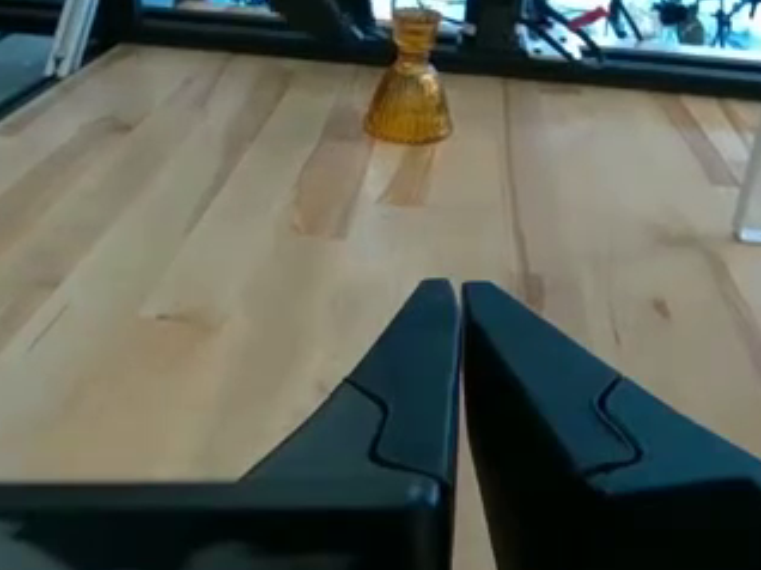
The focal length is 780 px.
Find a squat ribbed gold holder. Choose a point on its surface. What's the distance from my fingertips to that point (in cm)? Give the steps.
Where the fingertips would meet: at (476, 326), depth ~ 10.9 cm
Squat ribbed gold holder: at (408, 113), depth ~ 58.3 cm
Forward = object depth - fingertip depth = 58.3 - 10.9 = 47.4 cm
Right of the fingertips ~ -0.5 cm
Down from the fingertips ~ -7.8 cm
Distance = sqrt(forward**2 + right**2 + down**2) = sqrt(47.4**2 + (-0.5)**2 + (-7.8)**2) = 48.0 cm
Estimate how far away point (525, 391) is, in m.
0.074
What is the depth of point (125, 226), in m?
0.447
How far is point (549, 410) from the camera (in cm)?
6.9
